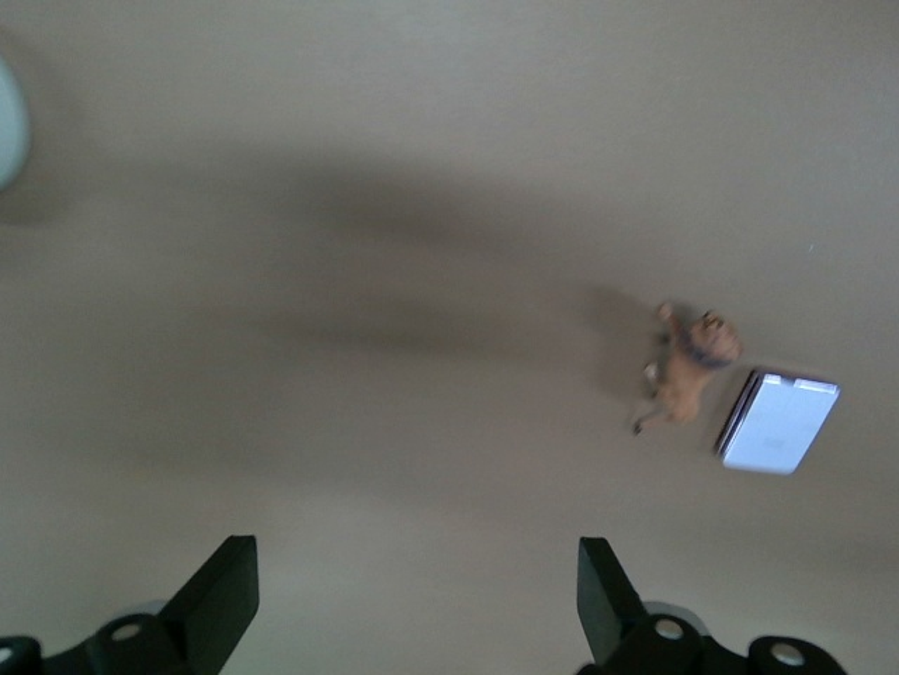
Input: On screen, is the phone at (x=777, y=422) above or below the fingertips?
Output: Above
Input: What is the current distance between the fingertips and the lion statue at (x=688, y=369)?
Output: 27.5 centimeters
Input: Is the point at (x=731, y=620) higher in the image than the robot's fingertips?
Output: No
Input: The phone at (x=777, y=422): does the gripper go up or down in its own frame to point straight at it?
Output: Down
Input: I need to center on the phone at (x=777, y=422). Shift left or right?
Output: Right
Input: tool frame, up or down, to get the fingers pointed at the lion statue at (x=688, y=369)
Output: Up
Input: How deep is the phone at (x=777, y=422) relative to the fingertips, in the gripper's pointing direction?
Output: 28.3 centimeters
